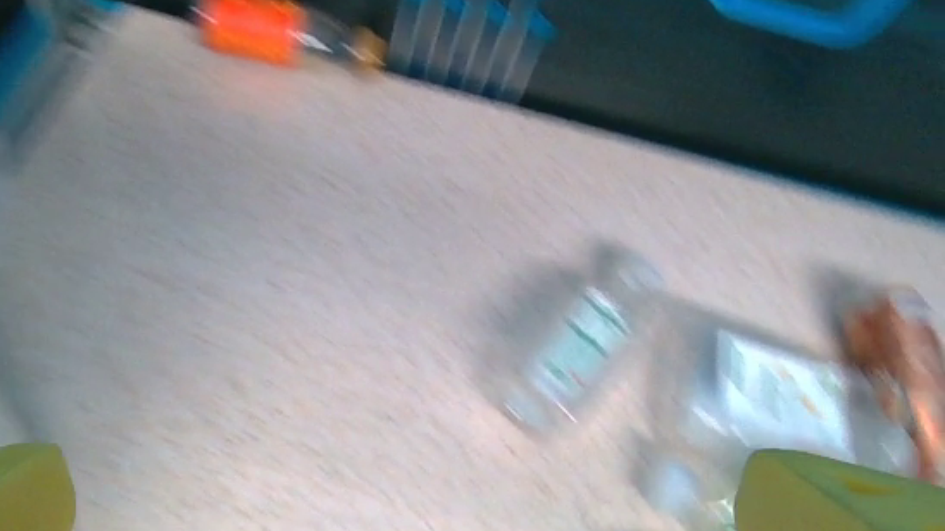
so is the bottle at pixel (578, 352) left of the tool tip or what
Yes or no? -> no
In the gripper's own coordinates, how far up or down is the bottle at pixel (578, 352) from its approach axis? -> down: 18.9 cm
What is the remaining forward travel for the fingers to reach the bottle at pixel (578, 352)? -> 28.3 cm
